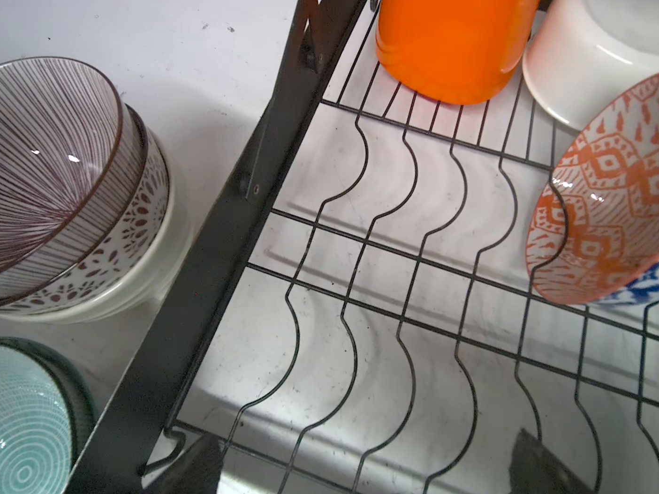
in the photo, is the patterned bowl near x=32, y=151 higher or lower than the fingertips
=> In the photo, the patterned bowl near x=32, y=151 appears higher than the fingertips.
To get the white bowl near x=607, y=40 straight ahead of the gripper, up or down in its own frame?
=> To aim directly at the white bowl near x=607, y=40, the end effector must shift, in its own frame, up.
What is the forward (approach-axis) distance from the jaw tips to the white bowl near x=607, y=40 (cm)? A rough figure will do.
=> Approximately 17 cm.
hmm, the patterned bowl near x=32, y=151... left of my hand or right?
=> Should be left.
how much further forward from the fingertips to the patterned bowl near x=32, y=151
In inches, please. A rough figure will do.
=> Around 5 in to go.
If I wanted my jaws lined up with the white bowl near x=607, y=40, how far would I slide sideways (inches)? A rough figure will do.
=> I'd say 6 in to the right.
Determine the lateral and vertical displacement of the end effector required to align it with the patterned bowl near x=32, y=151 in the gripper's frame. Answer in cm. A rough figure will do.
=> Go 19 cm to the left and 6 cm up.
